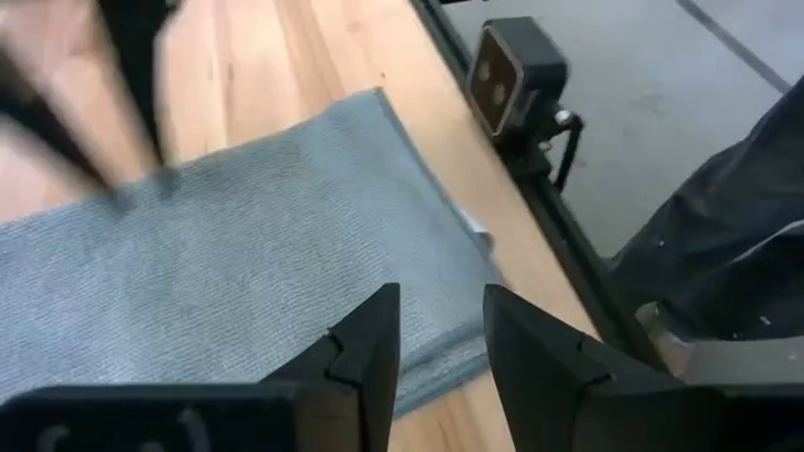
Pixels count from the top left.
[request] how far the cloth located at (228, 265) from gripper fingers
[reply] 11.6 cm
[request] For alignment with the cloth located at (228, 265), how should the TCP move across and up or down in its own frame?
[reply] 9.0 cm to the left, 2.2 cm down
